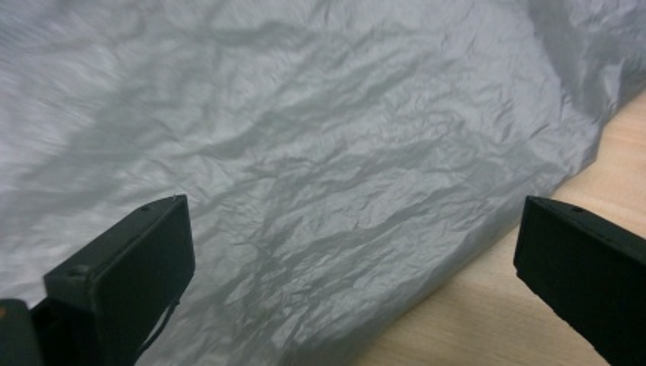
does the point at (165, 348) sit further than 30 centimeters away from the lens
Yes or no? no
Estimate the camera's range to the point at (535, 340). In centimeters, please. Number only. 12.8
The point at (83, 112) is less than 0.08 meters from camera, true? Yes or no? no
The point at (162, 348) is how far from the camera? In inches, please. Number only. 5.0
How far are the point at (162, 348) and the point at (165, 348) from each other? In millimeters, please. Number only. 1
